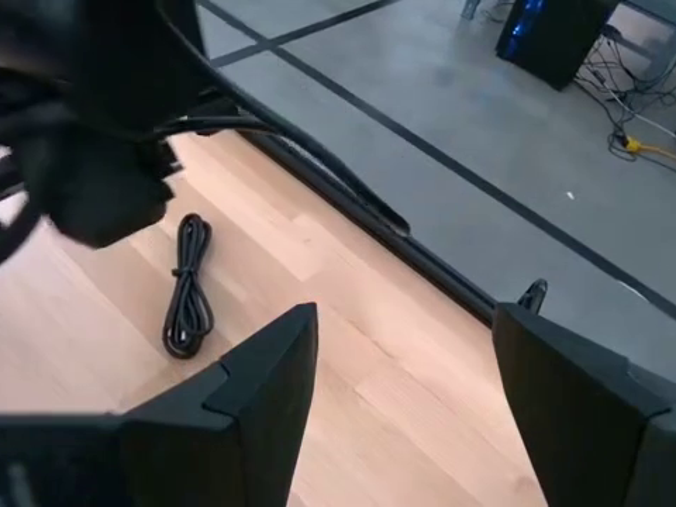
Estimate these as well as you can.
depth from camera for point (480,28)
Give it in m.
Approximately 3.129 meters.
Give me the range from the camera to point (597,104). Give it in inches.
I'd say 109.7 inches.
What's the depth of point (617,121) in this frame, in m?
Maybe 2.697 meters.
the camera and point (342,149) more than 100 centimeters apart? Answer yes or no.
Yes
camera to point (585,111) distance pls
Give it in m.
I'd estimate 2.691 meters.
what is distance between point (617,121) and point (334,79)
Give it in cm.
The distance is about 177.6 centimeters.
